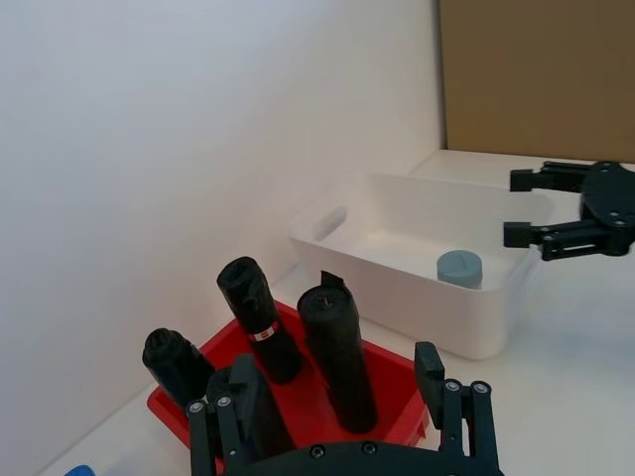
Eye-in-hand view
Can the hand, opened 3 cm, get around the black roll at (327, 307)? no
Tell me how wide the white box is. 29.9 cm
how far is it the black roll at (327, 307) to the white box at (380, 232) 36.8 cm
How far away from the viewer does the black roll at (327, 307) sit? 30.8 cm
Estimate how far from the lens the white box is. 65.9 cm
